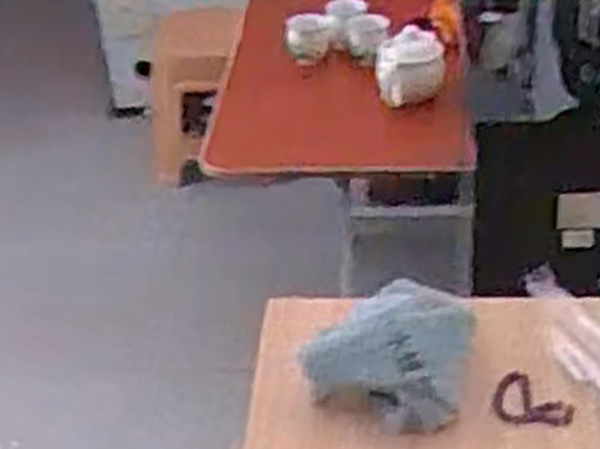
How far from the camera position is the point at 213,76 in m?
2.375

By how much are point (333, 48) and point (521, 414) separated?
1.396 metres

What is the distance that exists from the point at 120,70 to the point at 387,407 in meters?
2.046

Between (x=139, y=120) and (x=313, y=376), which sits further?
(x=139, y=120)

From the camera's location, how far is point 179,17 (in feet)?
8.071

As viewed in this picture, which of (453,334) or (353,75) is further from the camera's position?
(353,75)

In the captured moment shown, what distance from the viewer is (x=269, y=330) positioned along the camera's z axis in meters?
0.787

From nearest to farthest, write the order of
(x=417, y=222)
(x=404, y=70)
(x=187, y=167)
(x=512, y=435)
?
1. (x=512, y=435)
2. (x=404, y=70)
3. (x=417, y=222)
4. (x=187, y=167)

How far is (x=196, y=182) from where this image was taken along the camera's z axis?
239.5 cm

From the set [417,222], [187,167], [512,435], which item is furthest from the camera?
[187,167]

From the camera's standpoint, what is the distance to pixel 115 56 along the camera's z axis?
2605mm

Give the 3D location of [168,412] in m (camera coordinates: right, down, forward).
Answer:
(-0.247, 0.353, 2.072)

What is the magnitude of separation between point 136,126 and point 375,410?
201.5cm

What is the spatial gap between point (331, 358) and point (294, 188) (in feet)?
5.230

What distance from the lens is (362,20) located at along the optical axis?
1.917 metres

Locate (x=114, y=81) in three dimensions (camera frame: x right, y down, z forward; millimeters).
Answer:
(-434, -333, 2661)

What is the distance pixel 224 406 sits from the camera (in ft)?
6.612

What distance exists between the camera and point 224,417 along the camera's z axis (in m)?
1.979

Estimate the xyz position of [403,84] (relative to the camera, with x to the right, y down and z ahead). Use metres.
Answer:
(0.178, -0.239, 1.916)

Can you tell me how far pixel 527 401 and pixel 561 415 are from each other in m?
0.024

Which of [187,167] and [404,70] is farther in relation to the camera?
[187,167]

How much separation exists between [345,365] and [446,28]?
1307 mm

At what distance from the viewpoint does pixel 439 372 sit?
69.4 cm
